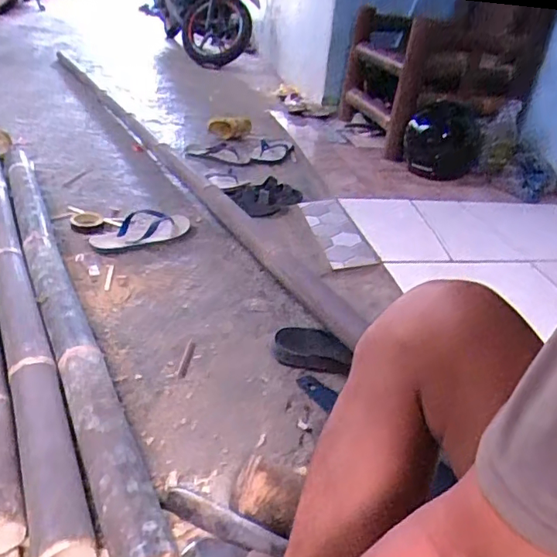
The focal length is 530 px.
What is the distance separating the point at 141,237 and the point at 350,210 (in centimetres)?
59.8

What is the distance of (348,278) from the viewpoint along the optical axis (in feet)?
4.095

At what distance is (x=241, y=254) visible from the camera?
4.292 feet

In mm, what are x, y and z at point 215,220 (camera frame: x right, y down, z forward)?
(-172, -159, 1434)

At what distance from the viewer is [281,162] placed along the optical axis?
193.9 cm

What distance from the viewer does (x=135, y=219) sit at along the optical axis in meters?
1.372

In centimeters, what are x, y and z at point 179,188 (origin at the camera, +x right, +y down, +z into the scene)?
(-30.5, -27.7, 161.4)

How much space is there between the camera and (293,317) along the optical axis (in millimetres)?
1098

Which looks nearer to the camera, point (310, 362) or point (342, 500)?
point (342, 500)

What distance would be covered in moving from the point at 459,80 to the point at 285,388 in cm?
140.1

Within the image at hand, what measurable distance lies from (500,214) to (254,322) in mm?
909

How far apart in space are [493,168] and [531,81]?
1.373 feet

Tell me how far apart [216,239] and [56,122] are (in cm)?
97.7

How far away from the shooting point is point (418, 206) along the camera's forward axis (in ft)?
5.227

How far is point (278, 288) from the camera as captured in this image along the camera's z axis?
3.954 feet

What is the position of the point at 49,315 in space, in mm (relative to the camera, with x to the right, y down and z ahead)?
(-415, 67, 955)

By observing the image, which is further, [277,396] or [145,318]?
[145,318]

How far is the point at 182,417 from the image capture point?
0.859 m

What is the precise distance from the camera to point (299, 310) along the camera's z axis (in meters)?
1.143

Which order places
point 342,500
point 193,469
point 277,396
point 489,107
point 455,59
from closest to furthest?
1. point 342,500
2. point 193,469
3. point 277,396
4. point 489,107
5. point 455,59

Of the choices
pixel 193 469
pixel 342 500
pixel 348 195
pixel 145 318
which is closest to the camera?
pixel 342 500

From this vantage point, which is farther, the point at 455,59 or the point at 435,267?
the point at 455,59

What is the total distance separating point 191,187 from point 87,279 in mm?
529
